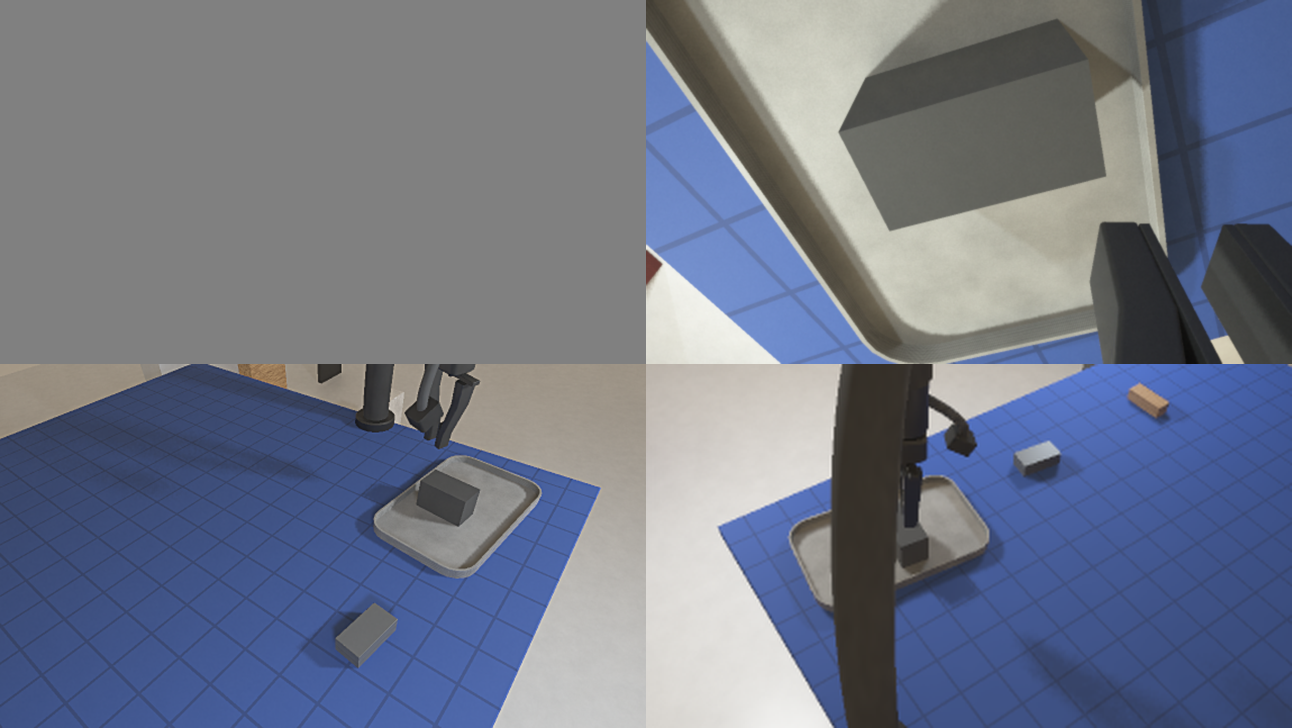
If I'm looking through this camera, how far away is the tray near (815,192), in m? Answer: 0.225 metres
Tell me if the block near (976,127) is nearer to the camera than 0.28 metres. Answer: yes
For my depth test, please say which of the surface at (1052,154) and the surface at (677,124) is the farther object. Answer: the surface at (677,124)
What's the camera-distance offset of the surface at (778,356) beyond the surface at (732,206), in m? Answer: 0.069 metres
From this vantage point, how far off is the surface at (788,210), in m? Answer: 0.226 metres
